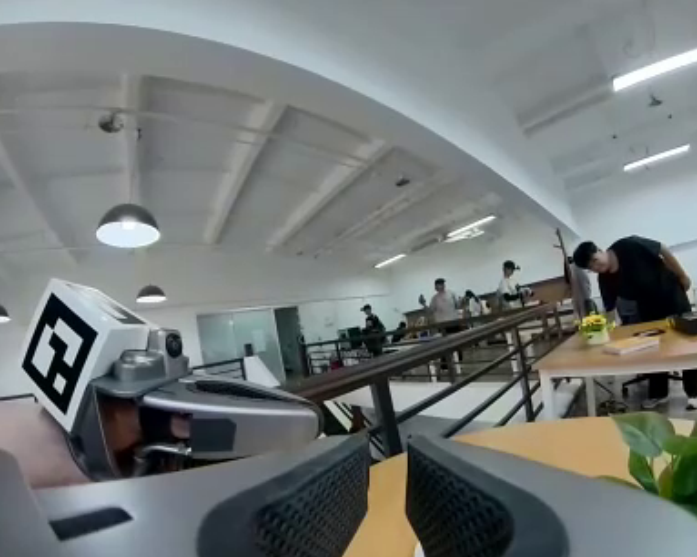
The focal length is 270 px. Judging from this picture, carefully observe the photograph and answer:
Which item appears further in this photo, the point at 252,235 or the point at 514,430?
the point at 252,235

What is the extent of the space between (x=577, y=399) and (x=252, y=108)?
465.1cm

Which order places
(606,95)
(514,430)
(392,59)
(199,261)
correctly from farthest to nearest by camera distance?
(199,261) > (606,95) > (392,59) > (514,430)

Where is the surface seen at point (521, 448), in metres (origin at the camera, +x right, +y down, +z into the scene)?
(0.399, 0.401, 0.495)

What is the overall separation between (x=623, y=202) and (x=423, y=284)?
14.922 ft

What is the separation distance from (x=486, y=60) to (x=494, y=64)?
11.2 centimetres

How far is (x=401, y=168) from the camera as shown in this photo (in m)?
4.239

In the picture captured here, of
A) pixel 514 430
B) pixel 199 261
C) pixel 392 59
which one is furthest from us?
pixel 199 261

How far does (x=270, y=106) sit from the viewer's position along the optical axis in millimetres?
2936

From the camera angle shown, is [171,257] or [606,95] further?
[171,257]

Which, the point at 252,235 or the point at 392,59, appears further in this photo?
the point at 252,235

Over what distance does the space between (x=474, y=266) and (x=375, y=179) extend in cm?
290.1

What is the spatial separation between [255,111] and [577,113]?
4.208 m

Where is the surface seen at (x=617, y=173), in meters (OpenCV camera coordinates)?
(5.203, -2.276, 3.804)

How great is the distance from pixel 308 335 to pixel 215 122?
4406mm

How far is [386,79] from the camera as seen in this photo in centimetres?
142.4

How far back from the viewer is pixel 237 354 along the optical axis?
5.890 metres

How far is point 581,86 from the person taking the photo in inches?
96.45

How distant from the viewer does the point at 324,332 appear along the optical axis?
6.085 m

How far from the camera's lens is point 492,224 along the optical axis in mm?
5772

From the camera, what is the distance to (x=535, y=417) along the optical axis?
5.246 feet

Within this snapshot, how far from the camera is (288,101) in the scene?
1217 millimetres

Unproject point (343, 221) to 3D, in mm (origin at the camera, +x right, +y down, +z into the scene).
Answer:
(-127, -1219, 5863)
